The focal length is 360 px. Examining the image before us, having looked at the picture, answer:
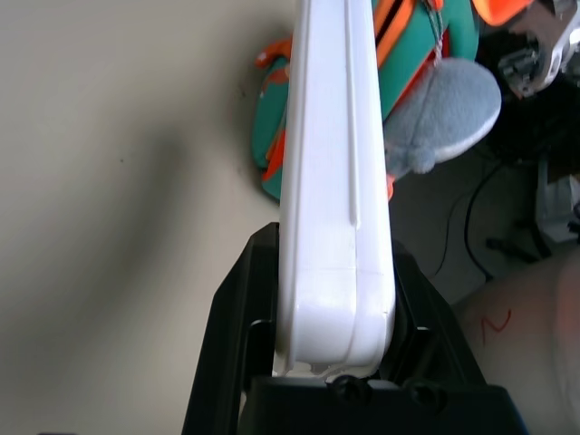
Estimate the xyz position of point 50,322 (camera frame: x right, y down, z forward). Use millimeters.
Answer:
(-194, 84, 290)

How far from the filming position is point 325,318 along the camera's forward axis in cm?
8.5

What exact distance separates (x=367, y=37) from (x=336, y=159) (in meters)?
0.054

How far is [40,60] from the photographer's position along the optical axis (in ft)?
1.153

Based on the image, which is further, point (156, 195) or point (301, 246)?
point (156, 195)

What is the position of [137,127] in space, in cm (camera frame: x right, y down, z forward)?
(-15.9, -9.6, 37.5)

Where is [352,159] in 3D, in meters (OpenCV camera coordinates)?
(0.019, -0.017, 0.104)

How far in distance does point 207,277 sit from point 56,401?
0.152m

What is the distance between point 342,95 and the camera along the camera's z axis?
113mm

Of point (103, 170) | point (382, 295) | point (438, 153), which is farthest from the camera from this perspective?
point (103, 170)

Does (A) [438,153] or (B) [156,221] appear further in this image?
(B) [156,221]

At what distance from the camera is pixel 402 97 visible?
0.887 feet

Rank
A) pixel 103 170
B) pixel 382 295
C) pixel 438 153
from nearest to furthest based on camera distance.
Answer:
pixel 382 295
pixel 438 153
pixel 103 170

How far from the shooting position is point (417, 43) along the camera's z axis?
251 mm

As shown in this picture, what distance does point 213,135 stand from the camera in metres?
0.409

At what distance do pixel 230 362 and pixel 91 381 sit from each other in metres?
0.282

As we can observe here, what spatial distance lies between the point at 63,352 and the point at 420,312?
30.5 centimetres

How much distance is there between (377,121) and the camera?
111 mm

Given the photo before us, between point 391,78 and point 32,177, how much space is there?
1.038 ft

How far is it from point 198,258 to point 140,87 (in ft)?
0.651

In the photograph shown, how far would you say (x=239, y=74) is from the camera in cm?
45.4

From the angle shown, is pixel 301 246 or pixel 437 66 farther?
pixel 437 66

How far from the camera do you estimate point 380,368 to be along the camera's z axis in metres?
0.094
